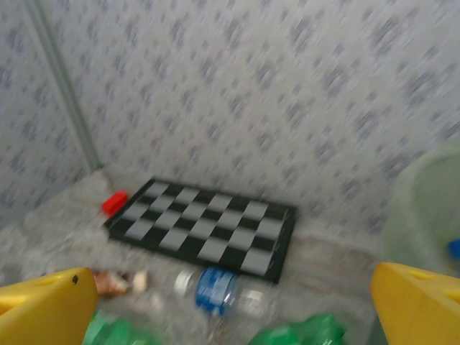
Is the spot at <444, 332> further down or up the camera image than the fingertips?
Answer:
down
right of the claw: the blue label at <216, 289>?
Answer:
no
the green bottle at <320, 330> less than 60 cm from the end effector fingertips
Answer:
yes
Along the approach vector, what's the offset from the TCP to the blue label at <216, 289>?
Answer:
22.5 cm
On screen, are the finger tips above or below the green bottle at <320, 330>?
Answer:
above
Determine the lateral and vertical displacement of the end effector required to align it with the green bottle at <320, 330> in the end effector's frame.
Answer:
11.2 cm right, 25.8 cm down
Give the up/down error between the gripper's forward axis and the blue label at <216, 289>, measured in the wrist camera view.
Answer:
25.4 cm down
